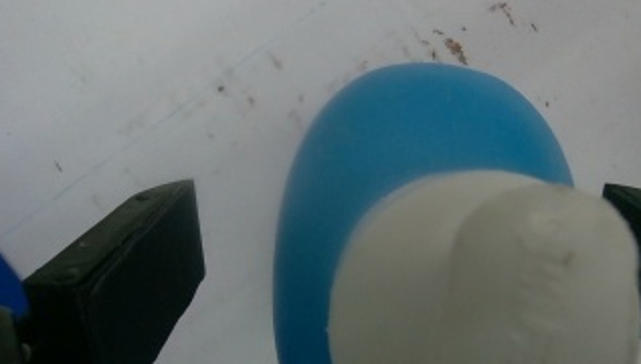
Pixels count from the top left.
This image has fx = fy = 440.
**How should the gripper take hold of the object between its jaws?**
Close gently on both sides.

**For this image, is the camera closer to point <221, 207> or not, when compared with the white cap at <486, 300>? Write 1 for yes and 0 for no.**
0

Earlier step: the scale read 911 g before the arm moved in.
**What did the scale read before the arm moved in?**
911 g

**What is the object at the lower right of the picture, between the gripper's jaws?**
It looks like a blue bottle with a white top, seen from above.

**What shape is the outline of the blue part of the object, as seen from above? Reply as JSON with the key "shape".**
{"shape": "oval"}

